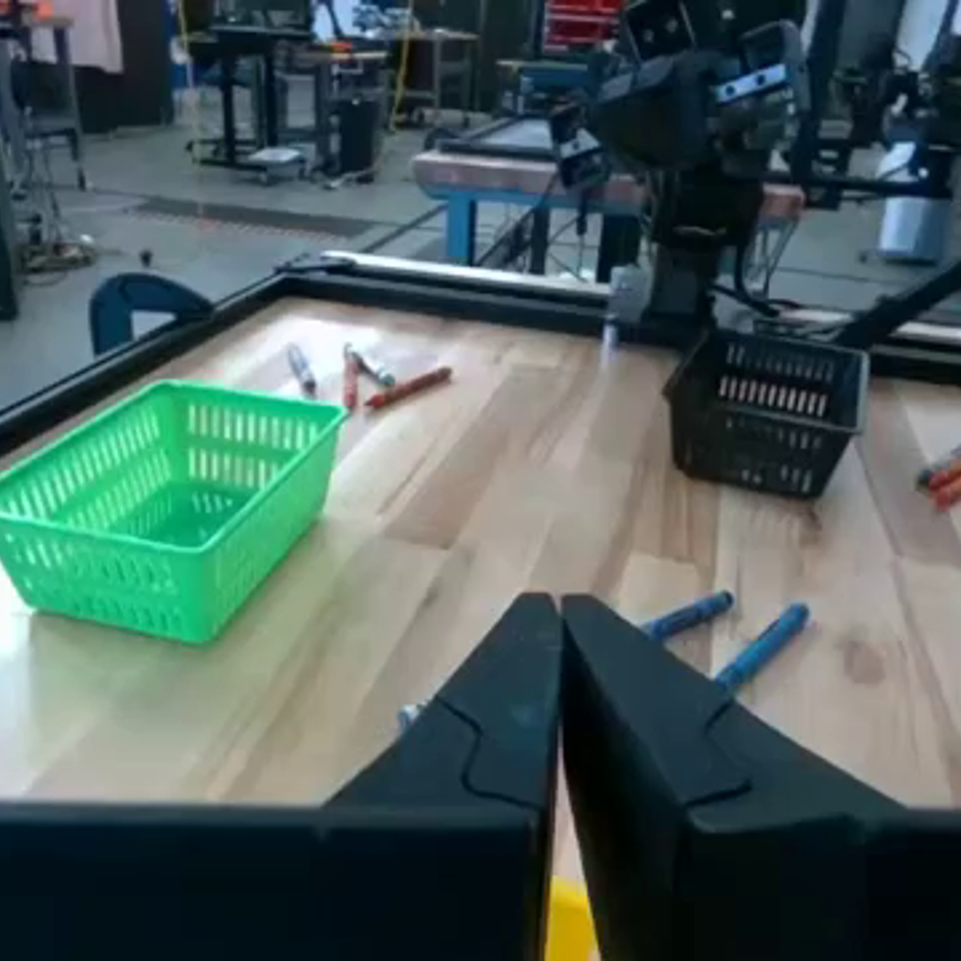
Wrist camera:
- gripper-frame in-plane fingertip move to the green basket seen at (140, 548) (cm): left: 14, down: 8
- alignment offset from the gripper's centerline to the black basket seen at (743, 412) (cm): right: 13, down: 7
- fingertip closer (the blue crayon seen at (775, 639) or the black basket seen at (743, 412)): blue crayon
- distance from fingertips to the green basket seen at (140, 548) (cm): 26
